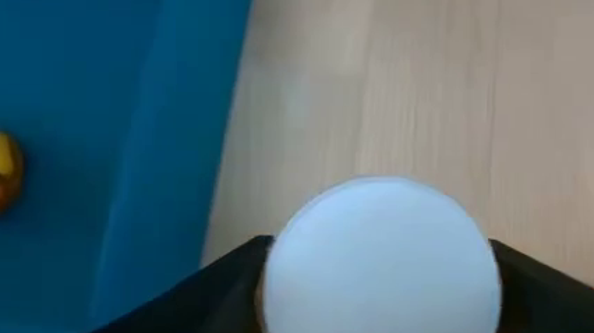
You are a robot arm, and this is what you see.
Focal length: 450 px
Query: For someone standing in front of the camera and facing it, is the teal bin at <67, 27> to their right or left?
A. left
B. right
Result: B. right
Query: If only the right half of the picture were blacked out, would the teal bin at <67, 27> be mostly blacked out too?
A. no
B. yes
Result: A. no
